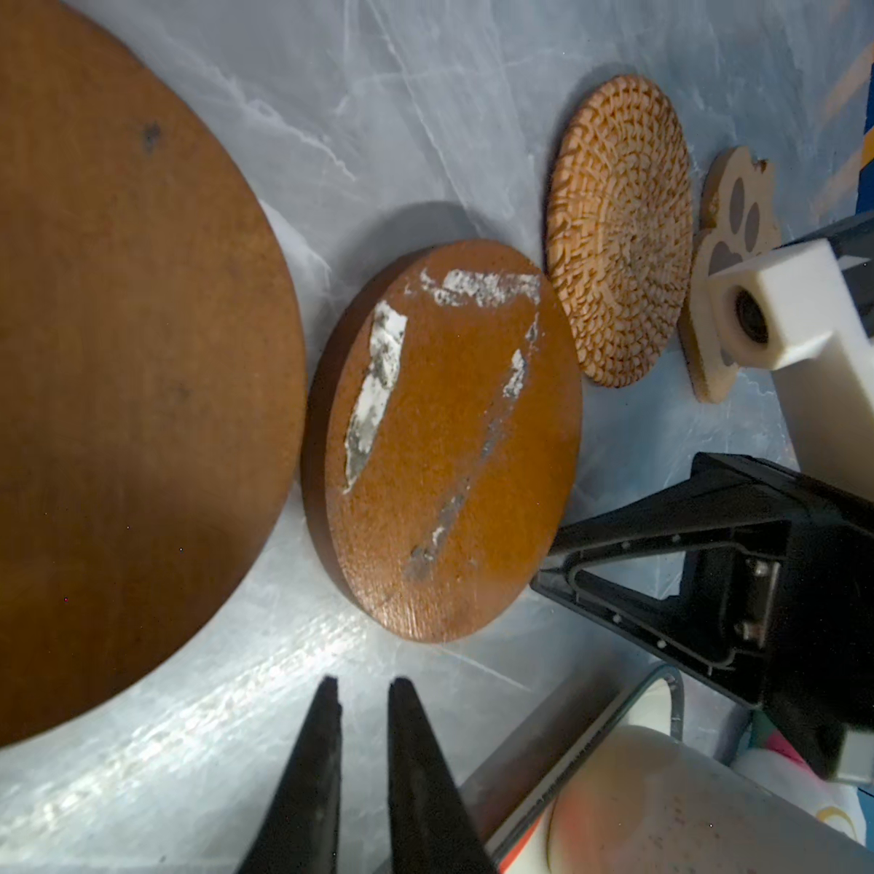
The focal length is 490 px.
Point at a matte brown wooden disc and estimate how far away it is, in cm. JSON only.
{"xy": [444, 414], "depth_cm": 13.2}
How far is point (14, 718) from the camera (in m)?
0.08
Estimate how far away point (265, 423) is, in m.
0.10
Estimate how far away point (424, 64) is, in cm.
12.6
